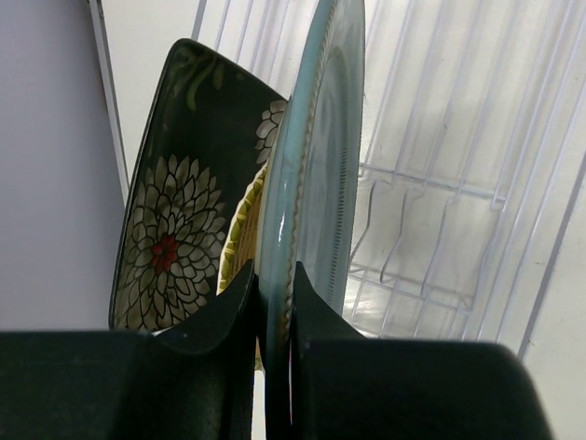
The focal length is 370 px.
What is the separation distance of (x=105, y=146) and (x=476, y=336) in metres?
0.507

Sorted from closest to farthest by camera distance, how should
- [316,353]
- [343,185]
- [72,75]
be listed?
[316,353]
[343,185]
[72,75]

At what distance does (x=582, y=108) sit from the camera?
32.6 centimetres

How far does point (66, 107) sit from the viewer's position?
0.444 meters

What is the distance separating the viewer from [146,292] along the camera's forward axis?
0.829ft

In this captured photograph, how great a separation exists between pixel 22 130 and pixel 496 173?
488mm

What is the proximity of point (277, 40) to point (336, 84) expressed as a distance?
0.241m

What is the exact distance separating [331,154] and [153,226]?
12.9cm

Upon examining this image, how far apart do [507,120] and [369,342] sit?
380mm

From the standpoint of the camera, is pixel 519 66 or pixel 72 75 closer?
pixel 519 66

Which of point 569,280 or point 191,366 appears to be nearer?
point 191,366

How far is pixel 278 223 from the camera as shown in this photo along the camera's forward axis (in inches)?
4.13

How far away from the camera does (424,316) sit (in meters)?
0.367

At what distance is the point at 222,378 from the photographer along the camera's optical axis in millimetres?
64

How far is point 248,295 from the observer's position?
0.339 feet

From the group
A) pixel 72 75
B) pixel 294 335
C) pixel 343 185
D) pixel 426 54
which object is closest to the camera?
pixel 294 335

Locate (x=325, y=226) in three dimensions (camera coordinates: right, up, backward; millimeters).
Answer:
(21, -4, -235)

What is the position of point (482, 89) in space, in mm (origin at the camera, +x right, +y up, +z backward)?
(180, 125, -346)

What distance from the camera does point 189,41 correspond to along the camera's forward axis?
0.210 metres

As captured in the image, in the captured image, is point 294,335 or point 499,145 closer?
point 294,335

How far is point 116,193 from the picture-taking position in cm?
49.9

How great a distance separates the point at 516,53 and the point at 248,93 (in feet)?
0.841

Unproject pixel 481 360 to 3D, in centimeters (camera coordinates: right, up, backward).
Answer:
(1.7, -1.2, -3.2)
